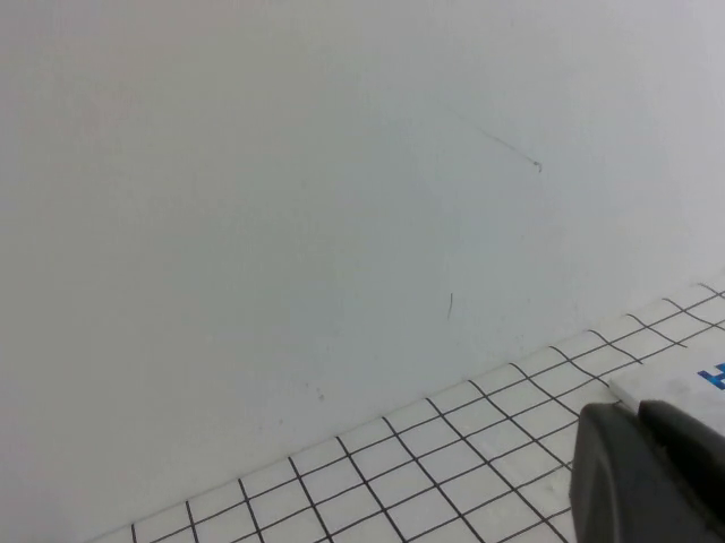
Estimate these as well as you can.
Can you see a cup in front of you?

No, there isn't one.

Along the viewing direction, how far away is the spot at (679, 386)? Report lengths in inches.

Approximately 26 inches.

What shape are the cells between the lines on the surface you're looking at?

Four-sided, like squares

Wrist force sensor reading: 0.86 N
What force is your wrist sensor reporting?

0.86 N

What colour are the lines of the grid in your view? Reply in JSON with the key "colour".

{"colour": "black"}

